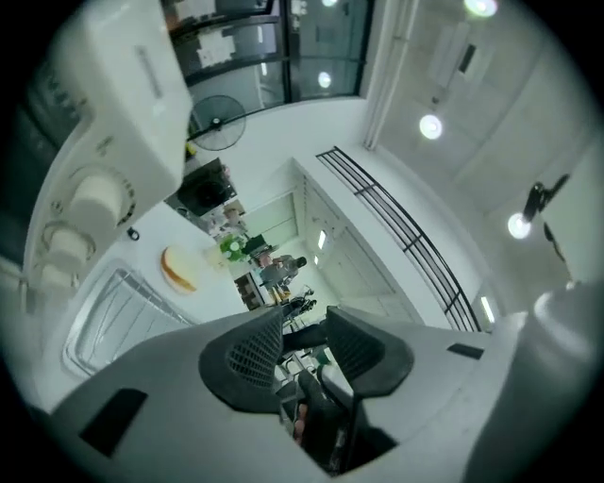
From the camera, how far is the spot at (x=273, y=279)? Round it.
~232 cm.

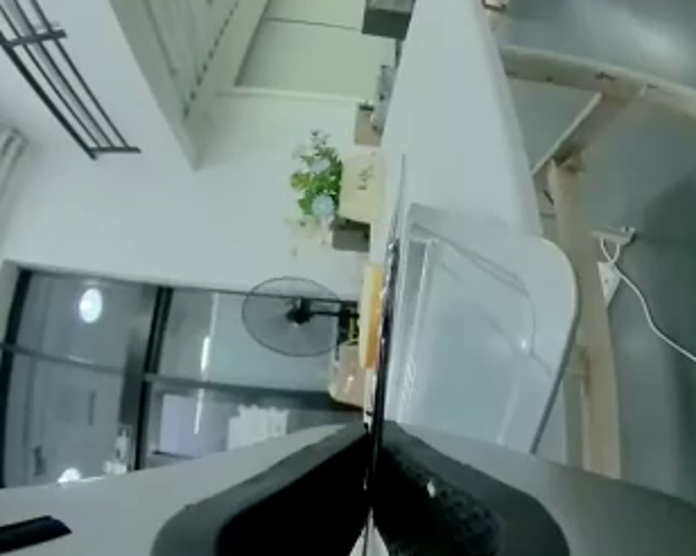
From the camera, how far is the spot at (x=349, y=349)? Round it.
~272 cm.

